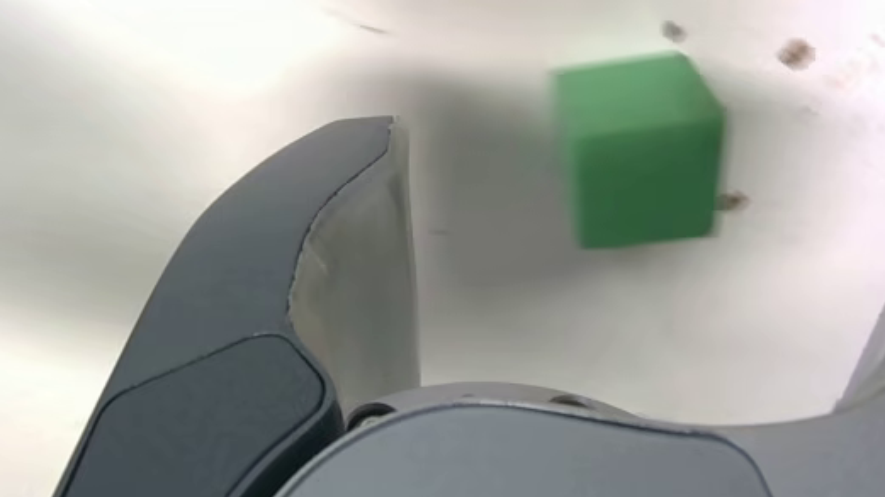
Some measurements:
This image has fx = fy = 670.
Does hugging the right side of the frame give less or more clearance from the green cube at (639, 151) than hugging the left side?
less
If I push the green cube at (639, 151) from its right side, will it move toward the centre or away from the centre of the photo?
toward the centre
